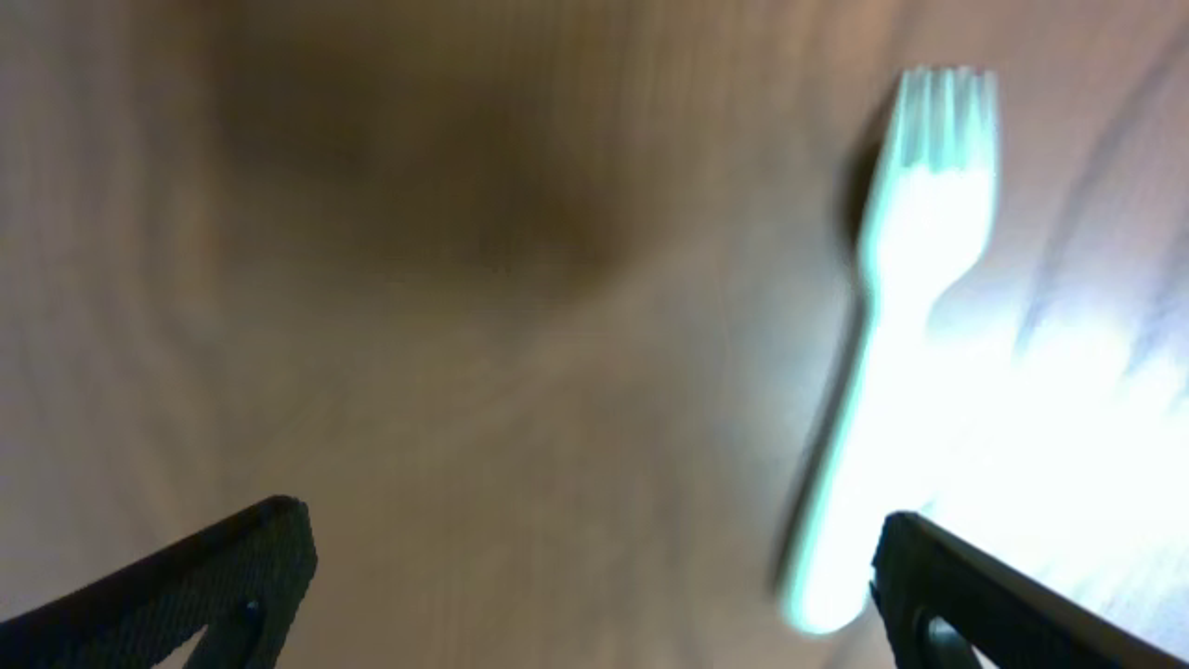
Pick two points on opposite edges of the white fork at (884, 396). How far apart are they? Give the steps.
Physical size ≈ 16.0 cm
Edge pixels: (825, 633), (966, 69)
Size in the image = √((966 − 825)² + (633 − 69)²) = 581 px
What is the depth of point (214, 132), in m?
0.172
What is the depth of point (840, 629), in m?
0.184
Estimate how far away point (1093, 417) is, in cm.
15.5
